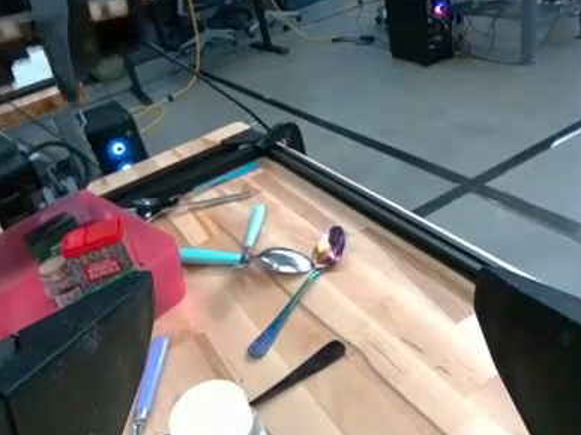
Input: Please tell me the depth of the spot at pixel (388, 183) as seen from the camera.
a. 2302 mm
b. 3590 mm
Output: a. 2302 mm
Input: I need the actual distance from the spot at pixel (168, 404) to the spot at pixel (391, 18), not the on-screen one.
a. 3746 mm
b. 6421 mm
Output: a. 3746 mm
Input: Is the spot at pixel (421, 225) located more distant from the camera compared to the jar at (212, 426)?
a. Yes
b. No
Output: a. Yes
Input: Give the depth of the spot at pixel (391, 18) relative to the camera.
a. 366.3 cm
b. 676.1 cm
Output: a. 366.3 cm
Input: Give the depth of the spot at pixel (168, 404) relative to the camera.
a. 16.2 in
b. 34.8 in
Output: a. 16.2 in
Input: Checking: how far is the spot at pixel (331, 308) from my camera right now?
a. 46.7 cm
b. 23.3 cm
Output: a. 46.7 cm
